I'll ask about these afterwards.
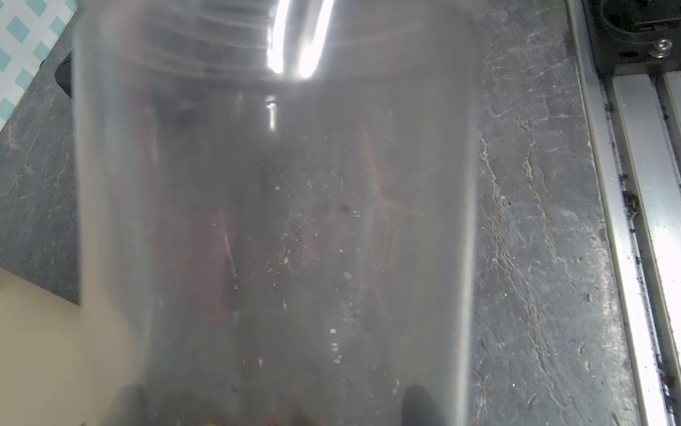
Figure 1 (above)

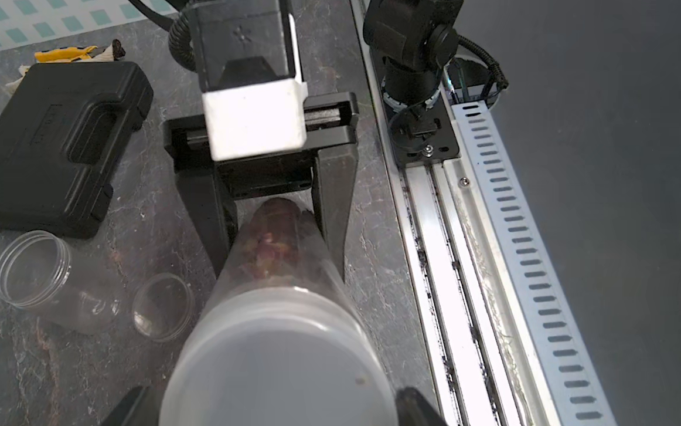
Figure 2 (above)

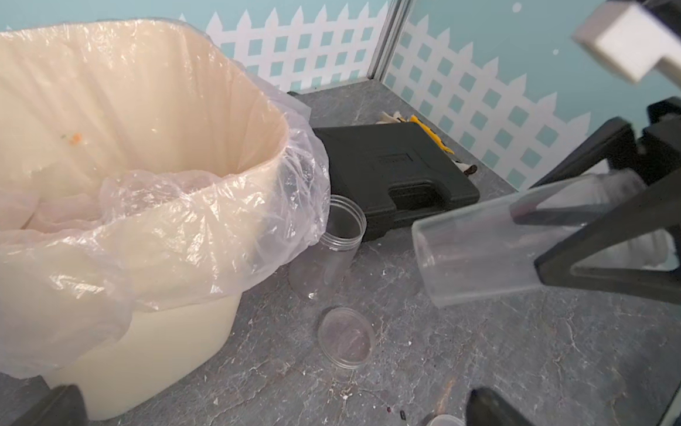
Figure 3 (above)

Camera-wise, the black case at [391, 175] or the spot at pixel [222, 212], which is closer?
The spot at pixel [222, 212].

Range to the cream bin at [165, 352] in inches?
12.1 in.

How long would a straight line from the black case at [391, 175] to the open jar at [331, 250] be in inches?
8.7 in.

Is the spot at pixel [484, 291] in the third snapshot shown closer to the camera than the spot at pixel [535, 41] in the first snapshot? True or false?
True.

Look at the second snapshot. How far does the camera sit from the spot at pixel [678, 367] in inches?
14.8 in.

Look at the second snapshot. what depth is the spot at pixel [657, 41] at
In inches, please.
20.8 in.

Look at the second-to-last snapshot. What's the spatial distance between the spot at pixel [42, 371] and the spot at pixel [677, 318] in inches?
23.6 in.

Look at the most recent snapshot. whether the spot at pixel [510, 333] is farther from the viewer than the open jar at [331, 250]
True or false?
True.

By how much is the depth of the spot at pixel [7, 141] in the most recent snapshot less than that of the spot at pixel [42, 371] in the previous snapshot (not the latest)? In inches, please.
4.4 in.

